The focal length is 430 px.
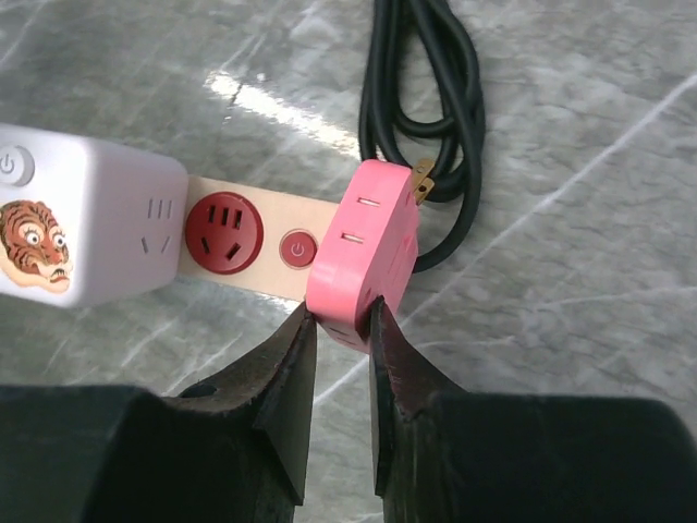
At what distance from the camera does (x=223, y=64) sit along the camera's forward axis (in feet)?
0.716

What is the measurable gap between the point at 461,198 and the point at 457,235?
21mm

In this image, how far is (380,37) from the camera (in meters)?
0.188

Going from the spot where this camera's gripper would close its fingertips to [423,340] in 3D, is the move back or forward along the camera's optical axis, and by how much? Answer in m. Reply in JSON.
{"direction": "forward", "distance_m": 0.059}

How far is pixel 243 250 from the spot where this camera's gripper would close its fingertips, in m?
0.060

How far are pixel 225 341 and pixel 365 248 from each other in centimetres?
12.8

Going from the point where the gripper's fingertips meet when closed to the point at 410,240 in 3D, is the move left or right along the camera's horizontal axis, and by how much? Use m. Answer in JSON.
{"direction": "right", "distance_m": 0.025}

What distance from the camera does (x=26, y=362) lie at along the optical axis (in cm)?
24.5

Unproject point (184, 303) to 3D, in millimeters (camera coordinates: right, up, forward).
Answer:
(-92, -24, 228)

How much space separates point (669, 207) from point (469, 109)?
0.099 meters

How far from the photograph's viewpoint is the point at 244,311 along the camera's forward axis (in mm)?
222

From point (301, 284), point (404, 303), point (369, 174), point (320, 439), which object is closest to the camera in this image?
point (320, 439)

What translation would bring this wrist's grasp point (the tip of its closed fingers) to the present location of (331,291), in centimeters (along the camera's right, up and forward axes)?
(-0.2, 0.9, -2.2)

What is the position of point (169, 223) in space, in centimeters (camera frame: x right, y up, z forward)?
(-7.7, 1.4, 17.5)

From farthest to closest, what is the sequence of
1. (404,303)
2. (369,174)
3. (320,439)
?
(404,303), (369,174), (320,439)

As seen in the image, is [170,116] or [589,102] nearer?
[589,102]

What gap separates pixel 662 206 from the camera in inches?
7.43

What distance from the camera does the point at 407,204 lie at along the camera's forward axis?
5.67 inches

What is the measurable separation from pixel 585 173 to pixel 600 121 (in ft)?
0.079

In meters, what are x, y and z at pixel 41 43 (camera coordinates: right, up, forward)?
(-0.174, 0.120, 0.235)

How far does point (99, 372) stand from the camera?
0.781 feet

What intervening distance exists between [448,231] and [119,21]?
20.6 cm

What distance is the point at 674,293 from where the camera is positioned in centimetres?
18.9

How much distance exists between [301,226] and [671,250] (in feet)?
0.539

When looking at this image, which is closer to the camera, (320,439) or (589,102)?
(320,439)

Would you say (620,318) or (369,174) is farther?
(620,318)

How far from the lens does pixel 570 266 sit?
0.196m
